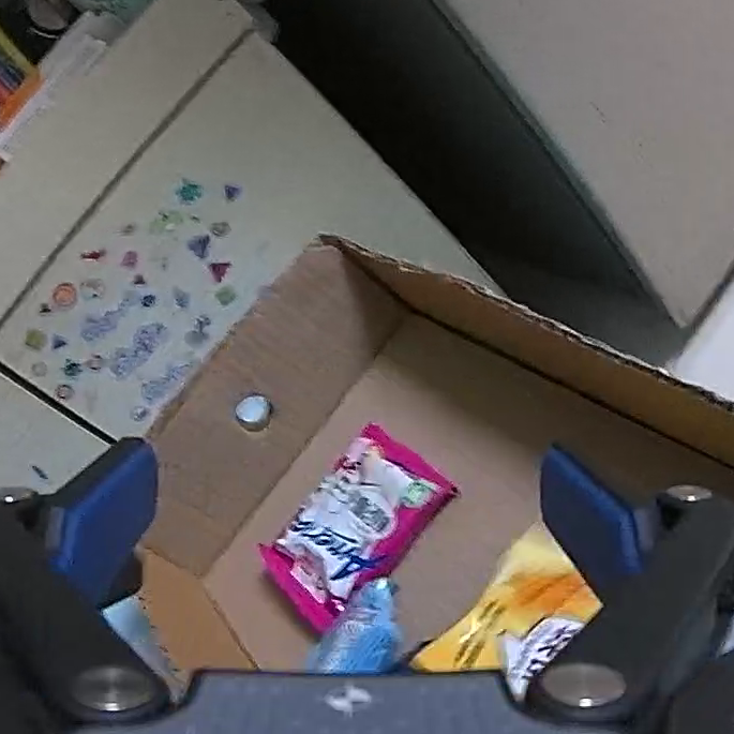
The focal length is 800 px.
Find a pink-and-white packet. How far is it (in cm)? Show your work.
Location: (377, 499)
Endpoints: (291, 599), (418, 454)
Size in pixels = √((418 - 291)² + (599 - 454)²) = 193 px
Actual size ≈ 8.6 cm
Distance from the camera = focal length · actual size / size in pixels = 800 · 8.6 / 193 = 35.6 cm
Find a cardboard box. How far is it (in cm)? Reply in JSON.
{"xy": [354, 340], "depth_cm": 41.0}
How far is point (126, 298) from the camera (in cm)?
48.2
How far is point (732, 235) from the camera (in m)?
0.603
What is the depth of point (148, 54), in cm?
45.2
